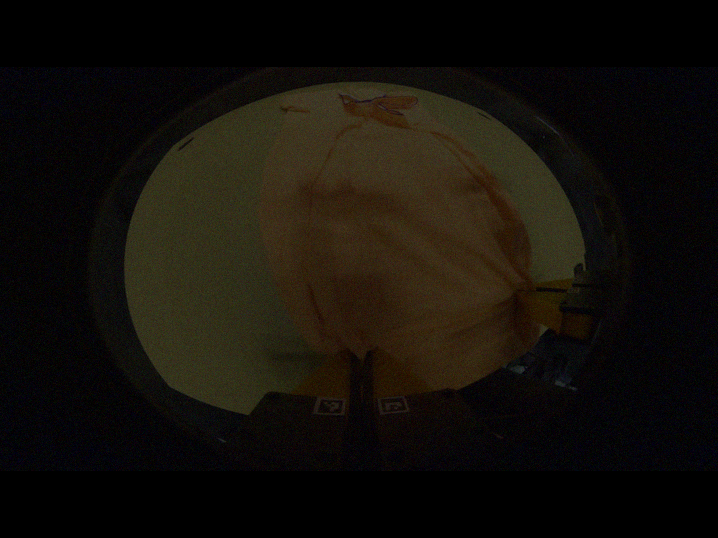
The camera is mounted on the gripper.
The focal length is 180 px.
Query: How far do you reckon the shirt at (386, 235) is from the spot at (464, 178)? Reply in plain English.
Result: About 13.8 centimetres apart.
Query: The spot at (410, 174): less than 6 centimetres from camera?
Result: No
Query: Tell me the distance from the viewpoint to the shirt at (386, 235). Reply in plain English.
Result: Roughly 13.6 centimetres.
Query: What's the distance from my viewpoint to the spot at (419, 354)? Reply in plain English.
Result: 14.3 centimetres.
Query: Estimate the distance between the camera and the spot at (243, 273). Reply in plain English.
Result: It's about 14.0 centimetres away.
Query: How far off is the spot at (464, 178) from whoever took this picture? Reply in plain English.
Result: Estimated at 15.5 centimetres.
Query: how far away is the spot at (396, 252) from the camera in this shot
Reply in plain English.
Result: That's 13.6 centimetres.
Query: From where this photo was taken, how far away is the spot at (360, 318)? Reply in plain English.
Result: It's about 12.7 centimetres away.
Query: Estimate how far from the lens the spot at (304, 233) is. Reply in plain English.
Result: That's 12.6 centimetres.
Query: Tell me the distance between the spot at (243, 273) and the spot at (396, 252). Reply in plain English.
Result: approx 13.7 centimetres
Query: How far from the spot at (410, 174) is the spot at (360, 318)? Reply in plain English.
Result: Roughly 15.3 centimetres.
